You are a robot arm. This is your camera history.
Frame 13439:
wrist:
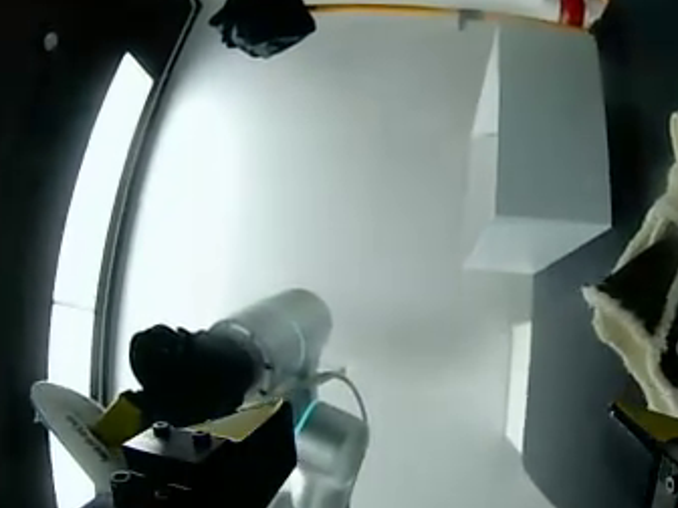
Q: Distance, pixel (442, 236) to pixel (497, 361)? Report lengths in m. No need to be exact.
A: 0.5 metres.
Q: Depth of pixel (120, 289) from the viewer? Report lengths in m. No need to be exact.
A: 2.0 metres.
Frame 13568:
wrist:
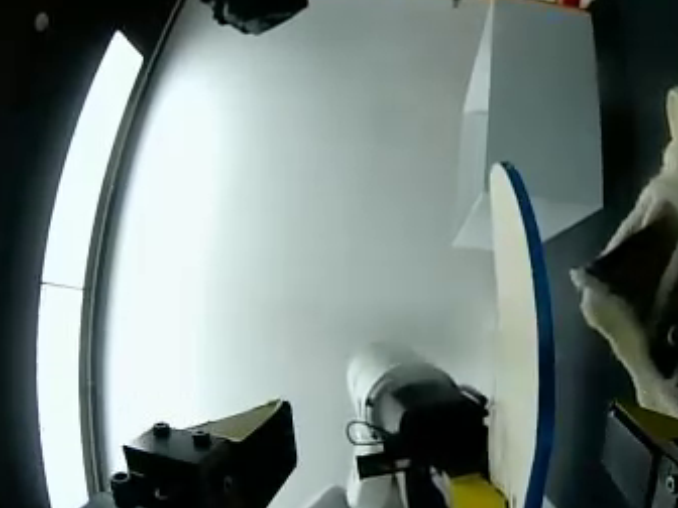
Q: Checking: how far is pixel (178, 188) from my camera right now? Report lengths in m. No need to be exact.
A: 1.9 metres.
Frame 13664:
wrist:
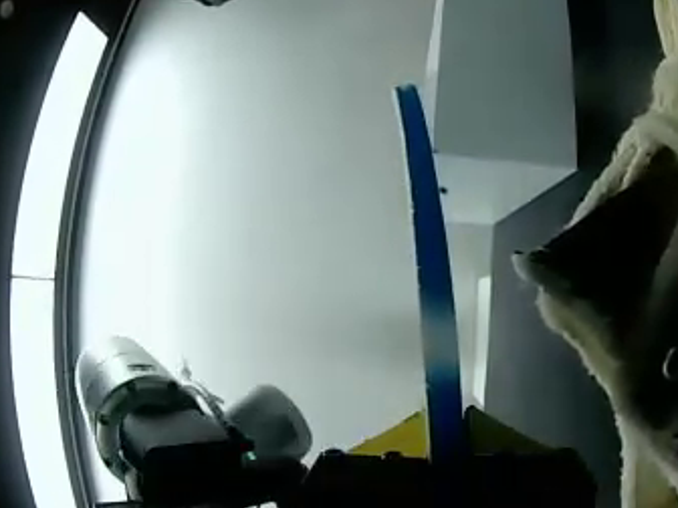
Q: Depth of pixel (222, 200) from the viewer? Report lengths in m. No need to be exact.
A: 1.7 metres.
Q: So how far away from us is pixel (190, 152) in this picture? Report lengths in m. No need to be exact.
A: 1.8 metres.
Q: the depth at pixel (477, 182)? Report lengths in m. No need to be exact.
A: 0.5 metres.
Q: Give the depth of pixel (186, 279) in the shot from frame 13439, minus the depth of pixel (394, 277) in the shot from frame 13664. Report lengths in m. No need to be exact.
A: 0.3 metres.
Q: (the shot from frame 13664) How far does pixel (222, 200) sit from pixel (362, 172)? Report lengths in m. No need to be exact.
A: 0.6 metres.
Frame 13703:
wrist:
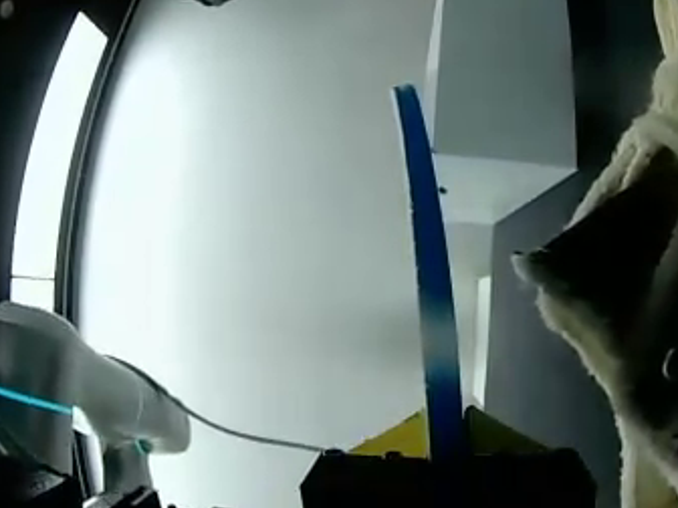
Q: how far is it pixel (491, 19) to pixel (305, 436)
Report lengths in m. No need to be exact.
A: 1.6 metres.
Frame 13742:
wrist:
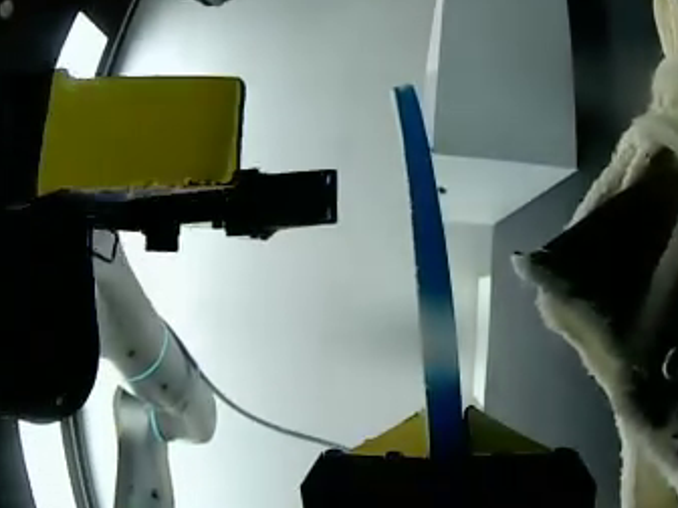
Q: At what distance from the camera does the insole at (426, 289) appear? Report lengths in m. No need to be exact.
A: 0.1 metres.
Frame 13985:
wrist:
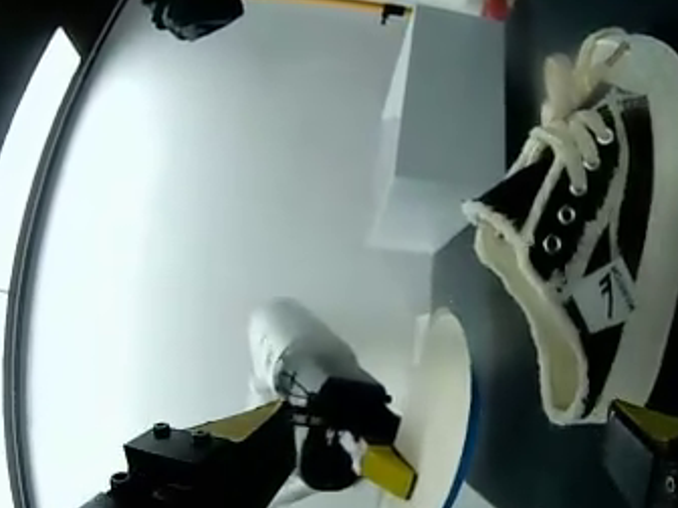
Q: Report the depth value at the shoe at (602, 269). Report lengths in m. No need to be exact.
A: 0.2 metres.
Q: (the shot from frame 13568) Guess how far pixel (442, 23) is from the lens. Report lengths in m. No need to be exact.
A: 1.8 metres.
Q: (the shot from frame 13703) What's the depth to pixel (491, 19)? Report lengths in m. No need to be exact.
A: 0.4 metres.
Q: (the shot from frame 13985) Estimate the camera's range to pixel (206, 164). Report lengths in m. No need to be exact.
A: 1.8 metres.
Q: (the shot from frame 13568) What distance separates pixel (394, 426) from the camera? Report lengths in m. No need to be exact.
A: 0.3 metres.
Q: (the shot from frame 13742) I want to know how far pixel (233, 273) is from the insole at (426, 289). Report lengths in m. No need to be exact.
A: 1.7 metres.
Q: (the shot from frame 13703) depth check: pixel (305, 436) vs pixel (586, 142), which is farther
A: Pixel (305, 436).
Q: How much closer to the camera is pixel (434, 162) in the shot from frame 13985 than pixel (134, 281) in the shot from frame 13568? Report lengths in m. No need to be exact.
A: 1.4 metres.
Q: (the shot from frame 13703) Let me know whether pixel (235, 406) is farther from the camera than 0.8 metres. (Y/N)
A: Y.
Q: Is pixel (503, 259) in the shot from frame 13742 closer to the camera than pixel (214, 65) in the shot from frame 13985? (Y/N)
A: Y.
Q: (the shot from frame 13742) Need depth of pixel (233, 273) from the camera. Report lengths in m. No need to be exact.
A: 1.7 metres.
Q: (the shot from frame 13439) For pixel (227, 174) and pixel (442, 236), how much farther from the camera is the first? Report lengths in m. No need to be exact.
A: 0.3 metres.
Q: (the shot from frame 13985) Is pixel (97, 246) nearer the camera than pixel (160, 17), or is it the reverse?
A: Pixel (160, 17).
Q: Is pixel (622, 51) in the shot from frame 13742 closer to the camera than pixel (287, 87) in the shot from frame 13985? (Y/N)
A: Y.
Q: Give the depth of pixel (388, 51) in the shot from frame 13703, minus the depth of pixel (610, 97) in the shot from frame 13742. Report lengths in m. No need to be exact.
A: 1.4 metres.
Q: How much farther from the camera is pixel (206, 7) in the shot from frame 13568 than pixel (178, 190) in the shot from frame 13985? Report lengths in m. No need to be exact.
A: 0.4 metres.
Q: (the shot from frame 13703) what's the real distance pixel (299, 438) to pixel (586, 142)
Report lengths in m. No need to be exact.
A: 1.6 metres.
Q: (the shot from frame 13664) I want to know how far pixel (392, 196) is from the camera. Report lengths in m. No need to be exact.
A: 1.6 metres.
